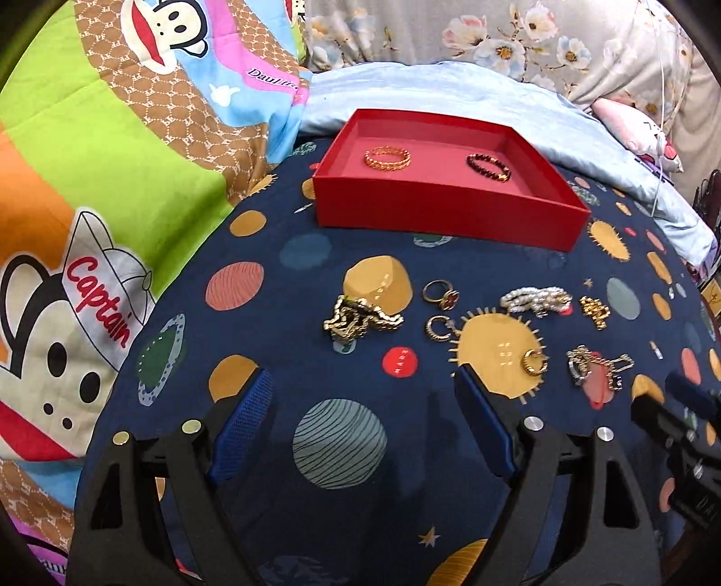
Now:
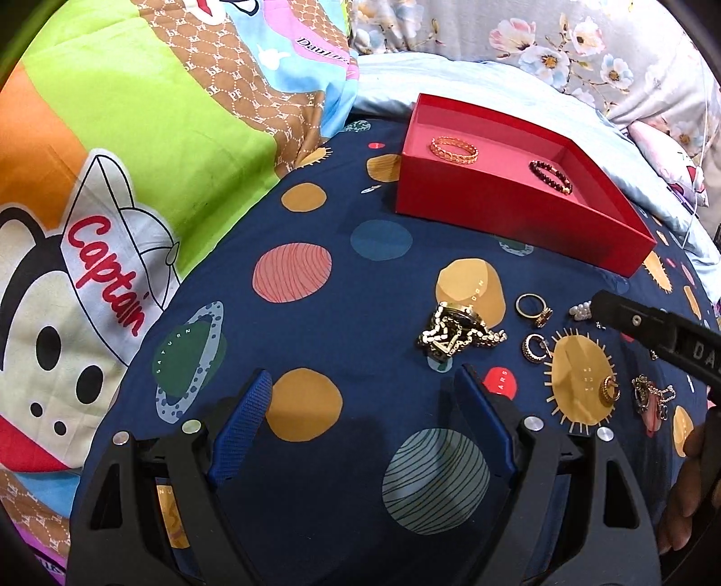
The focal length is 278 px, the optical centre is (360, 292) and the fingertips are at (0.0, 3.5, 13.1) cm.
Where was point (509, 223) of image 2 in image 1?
[428, 220]
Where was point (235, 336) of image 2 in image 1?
[192, 338]
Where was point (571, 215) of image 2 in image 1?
[490, 203]
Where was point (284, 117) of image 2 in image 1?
[232, 153]
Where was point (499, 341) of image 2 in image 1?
[394, 323]
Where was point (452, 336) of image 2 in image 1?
[349, 323]
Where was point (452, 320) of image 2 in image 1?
[350, 310]
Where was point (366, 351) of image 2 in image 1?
[283, 340]
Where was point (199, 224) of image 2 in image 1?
[165, 256]
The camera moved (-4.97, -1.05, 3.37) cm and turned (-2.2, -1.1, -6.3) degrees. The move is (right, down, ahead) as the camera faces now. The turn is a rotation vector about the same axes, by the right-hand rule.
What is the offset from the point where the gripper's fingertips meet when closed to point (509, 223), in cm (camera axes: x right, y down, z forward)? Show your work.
Match in image 1: (428, 220)
Lens distortion: too large to triangulate
Depth by eye ≈ 17.7 cm
Right of the camera ≈ 10.9 cm
Down from the camera ≈ -5.0 cm
Offset = (right, down, depth) - fingertips = (10.9, -5.0, 17.7) - (0.0, 3.5, 13.1) = (10.9, -8.5, 4.6) cm
If I closed now, would that point be between the fingertips? no
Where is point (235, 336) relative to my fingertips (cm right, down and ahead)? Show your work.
Match in image 1: (192, 338)
Lens distortion: too large to triangulate
Depth by eye ≈ 13.5 cm
Right of the camera ≈ -6.6 cm
Down from the camera ≈ 2.3 cm
Offset = (right, down, depth) - fingertips = (-6.6, 2.3, 13.5) - (0.0, 3.5, 13.1) = (-6.6, -1.2, 0.4) cm
If I closed now, would that point be between the fingertips? no
